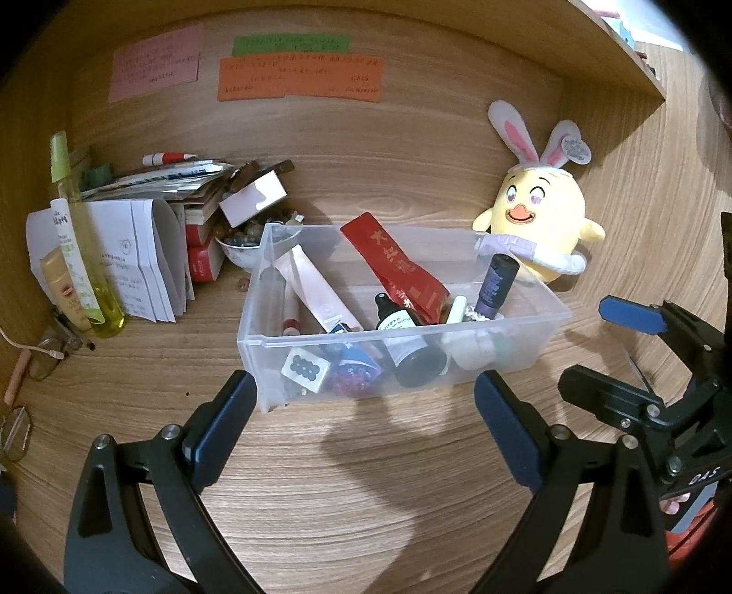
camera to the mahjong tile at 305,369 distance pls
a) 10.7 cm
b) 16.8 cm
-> b
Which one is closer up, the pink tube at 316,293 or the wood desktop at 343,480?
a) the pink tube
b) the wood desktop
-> b
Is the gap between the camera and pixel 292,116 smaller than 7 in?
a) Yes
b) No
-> b
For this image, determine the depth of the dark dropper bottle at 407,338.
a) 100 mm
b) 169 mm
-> b
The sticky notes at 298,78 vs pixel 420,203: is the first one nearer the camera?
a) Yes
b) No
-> a
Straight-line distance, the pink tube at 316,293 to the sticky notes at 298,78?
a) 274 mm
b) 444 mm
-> a
